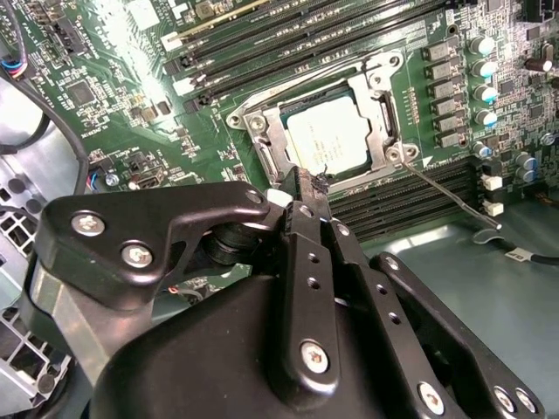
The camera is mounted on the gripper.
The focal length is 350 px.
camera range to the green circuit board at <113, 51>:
0.181 metres.
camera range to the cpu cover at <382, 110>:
0.194 metres.
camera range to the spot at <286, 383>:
0.061 metres.
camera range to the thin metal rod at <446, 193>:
0.224 metres.
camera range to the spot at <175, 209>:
0.090 metres.
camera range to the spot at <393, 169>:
0.218 metres.
